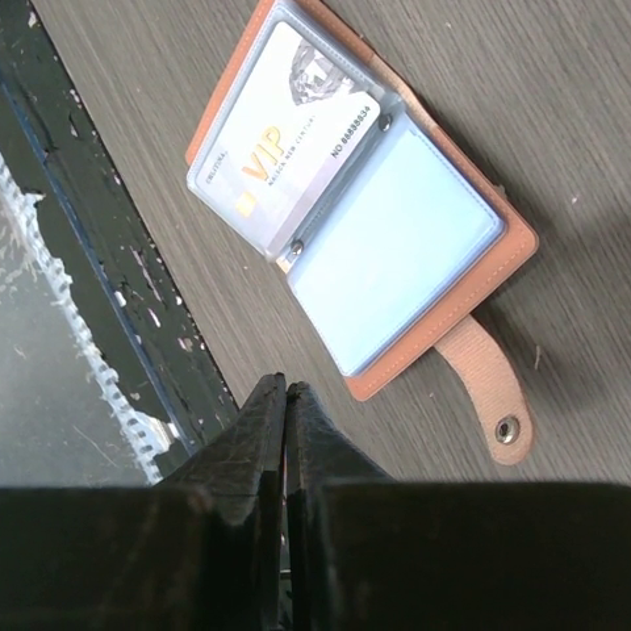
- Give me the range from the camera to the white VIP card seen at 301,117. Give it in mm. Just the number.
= 232
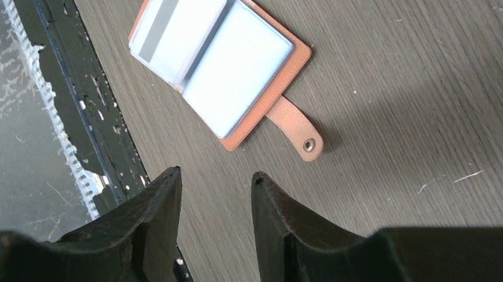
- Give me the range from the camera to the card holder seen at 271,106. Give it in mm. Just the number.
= 258
